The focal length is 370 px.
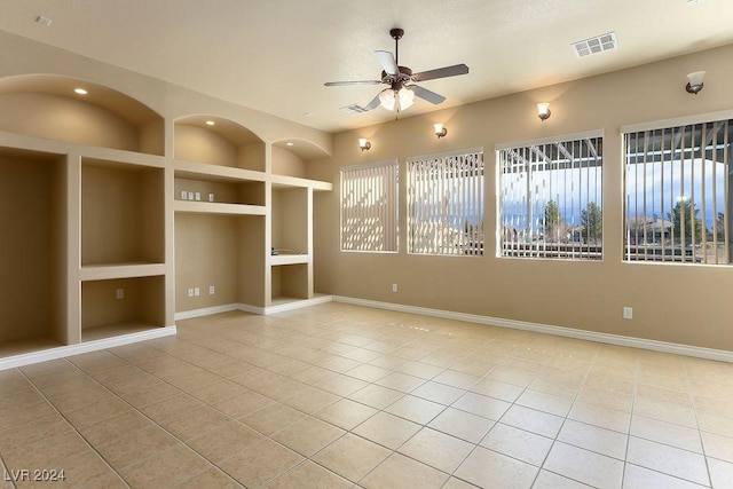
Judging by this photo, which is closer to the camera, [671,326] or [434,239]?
[671,326]

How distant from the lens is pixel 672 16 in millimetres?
3395

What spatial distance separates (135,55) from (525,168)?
5.09 m

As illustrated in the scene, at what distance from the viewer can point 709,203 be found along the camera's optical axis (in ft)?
13.3

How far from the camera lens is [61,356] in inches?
160

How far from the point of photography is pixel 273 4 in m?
3.23

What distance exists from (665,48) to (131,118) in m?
6.58

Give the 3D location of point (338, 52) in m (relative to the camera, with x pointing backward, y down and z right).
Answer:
(-4.08, -2.12, -0.31)

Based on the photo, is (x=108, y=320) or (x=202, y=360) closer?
(x=202, y=360)

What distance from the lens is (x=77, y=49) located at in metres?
3.98

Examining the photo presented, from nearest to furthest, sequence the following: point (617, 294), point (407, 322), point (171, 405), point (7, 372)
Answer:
1. point (171, 405)
2. point (7, 372)
3. point (617, 294)
4. point (407, 322)

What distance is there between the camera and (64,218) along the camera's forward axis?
4125 millimetres

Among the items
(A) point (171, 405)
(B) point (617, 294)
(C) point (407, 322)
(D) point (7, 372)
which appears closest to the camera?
(A) point (171, 405)

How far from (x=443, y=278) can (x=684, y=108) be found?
362cm

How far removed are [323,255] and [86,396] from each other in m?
4.86

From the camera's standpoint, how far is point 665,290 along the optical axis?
4.27 m

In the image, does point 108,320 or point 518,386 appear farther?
point 108,320

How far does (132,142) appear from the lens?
523 cm

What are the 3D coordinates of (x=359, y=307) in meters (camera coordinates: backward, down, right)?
(-6.85, 1.17, -0.14)

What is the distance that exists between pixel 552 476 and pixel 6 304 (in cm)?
563

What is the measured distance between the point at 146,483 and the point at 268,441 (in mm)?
700

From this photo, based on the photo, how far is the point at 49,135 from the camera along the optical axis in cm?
444

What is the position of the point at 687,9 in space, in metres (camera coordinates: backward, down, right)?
(-3.28, -2.08, 2.85)
